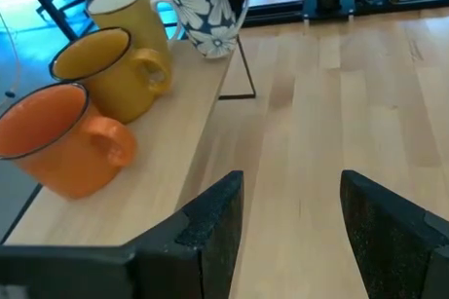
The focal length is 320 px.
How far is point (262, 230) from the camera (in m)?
0.46
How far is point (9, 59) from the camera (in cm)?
290.2
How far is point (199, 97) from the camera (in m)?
0.46
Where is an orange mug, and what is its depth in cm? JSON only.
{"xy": [67, 144], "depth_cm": 31.8}
